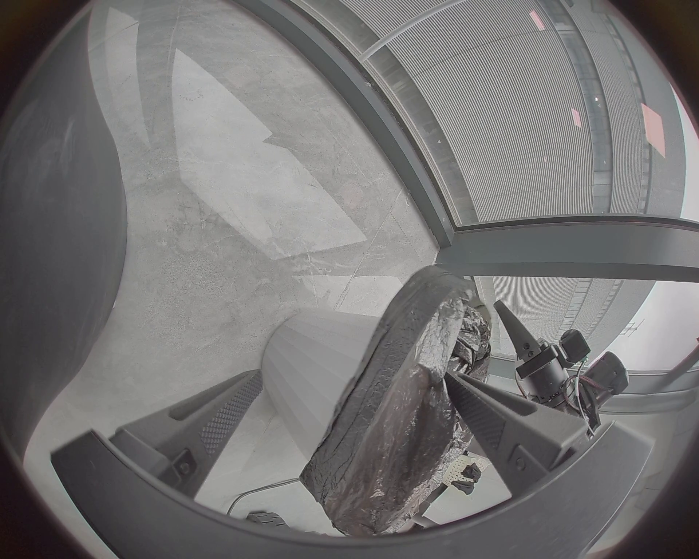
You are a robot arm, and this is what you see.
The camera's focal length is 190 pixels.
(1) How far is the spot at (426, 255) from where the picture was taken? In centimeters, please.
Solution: ~56.7 cm
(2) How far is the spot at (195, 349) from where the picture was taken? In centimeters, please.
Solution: ~19.7 cm
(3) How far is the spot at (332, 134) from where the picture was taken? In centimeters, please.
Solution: ~31.4 cm
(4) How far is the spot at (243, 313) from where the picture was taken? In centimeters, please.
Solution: ~24.0 cm
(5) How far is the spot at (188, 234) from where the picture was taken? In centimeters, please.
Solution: ~18.8 cm
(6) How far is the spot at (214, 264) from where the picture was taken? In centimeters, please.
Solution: ~21.3 cm
